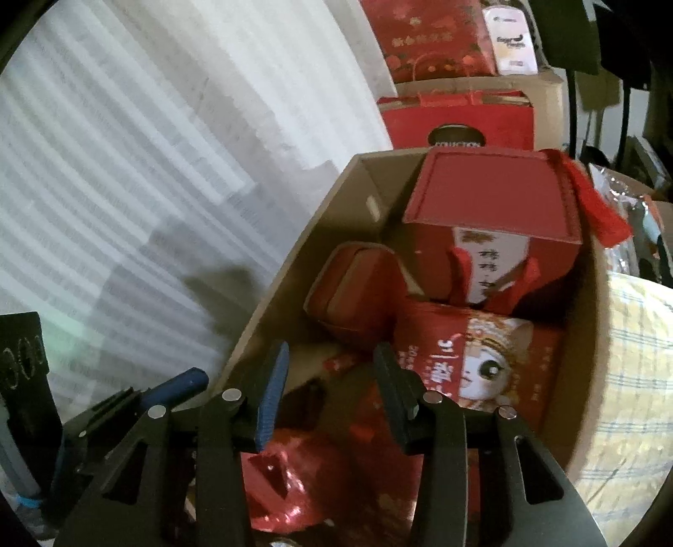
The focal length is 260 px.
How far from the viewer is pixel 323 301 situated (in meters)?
0.217

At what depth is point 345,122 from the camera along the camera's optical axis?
0.306 m

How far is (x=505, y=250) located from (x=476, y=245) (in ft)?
0.067

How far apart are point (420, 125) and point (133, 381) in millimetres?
688

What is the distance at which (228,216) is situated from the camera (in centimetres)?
30.5

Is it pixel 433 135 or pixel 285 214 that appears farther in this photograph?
pixel 433 135

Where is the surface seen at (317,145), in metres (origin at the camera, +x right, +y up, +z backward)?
(-0.014, 0.151, -0.267)

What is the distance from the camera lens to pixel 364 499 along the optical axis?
151mm

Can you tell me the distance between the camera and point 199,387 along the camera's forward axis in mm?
158

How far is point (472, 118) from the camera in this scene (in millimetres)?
347

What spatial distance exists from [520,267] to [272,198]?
0.292 m

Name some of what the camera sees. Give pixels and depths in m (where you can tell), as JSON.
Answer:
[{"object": "white curtain", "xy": [168, 147], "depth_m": 0.212}, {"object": "yellow checked cloth", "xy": [631, 378]}, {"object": "rounded red case", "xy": [353, 290], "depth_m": 0.208}, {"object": "cardboard box", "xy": [294, 269], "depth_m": 0.215}, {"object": "small red packet", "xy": [345, 362], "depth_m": 0.254}, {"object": "carton", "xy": [462, 113], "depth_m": 0.350}]

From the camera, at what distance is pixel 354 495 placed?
15.6 centimetres

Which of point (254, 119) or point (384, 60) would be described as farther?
point (384, 60)

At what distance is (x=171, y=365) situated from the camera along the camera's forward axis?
37.6 cm

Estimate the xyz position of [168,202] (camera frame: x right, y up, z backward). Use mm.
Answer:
(-198, 94, -264)

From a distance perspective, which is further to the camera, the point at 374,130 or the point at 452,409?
the point at 374,130

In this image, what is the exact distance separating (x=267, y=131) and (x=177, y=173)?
0.113 metres
